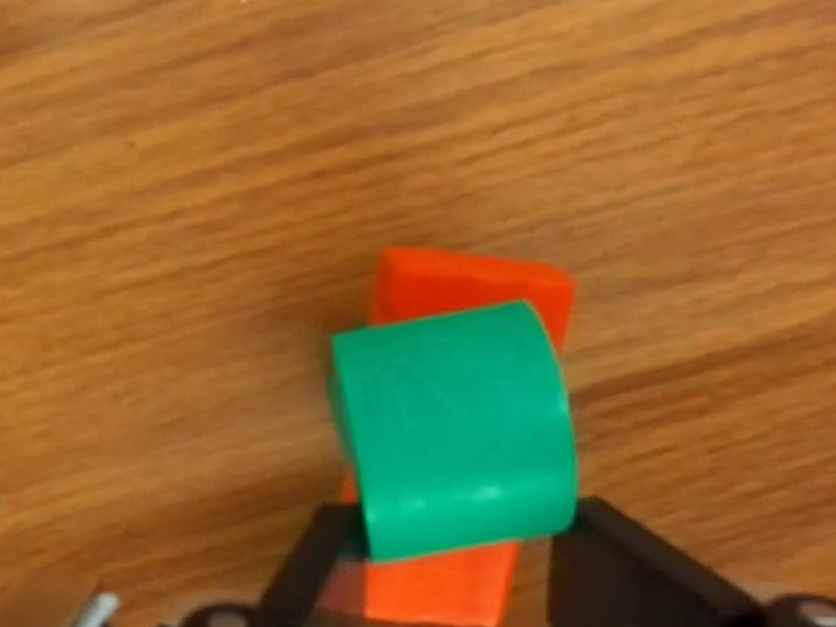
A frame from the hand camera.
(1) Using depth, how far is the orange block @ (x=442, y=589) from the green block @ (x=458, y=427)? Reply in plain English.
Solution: distance from the orange block @ (x=442, y=589) to the green block @ (x=458, y=427) is roughly 0.043 m
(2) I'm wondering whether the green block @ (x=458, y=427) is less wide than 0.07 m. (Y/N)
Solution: Y
